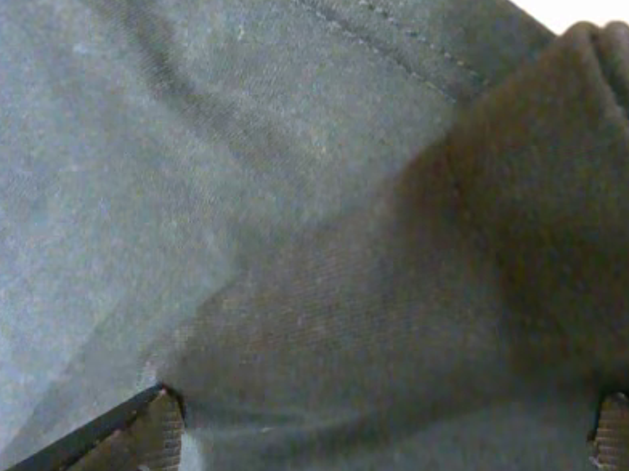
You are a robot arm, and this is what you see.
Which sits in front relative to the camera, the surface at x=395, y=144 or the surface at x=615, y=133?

surface at x=615, y=133

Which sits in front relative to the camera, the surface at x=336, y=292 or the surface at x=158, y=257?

surface at x=336, y=292

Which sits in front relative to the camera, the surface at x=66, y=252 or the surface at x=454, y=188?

surface at x=454, y=188

